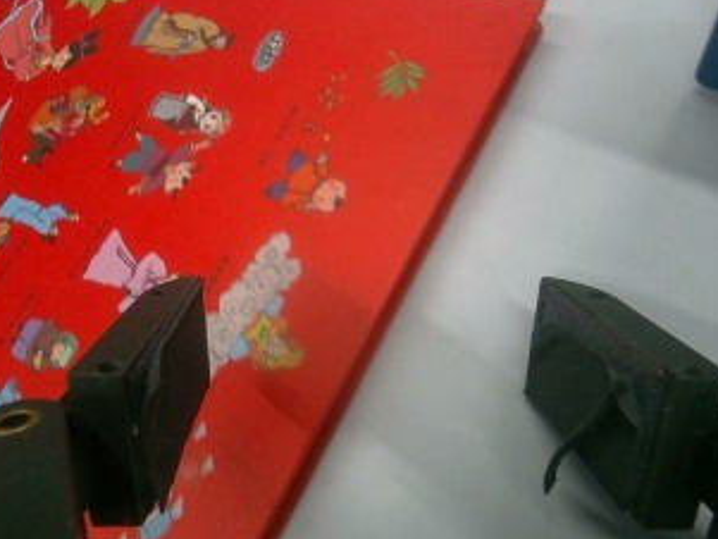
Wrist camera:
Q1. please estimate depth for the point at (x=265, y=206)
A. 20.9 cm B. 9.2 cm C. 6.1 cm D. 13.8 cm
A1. D

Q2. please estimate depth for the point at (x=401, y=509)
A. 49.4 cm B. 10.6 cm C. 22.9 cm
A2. B

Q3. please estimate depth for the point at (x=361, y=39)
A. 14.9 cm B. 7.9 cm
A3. A

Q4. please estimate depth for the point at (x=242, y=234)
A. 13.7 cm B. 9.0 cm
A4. A

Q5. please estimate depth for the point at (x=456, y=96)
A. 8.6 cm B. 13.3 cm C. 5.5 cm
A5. B

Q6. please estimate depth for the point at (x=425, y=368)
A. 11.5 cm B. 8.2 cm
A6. A

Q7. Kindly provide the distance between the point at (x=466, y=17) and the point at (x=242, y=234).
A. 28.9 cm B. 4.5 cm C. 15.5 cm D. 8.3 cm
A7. D

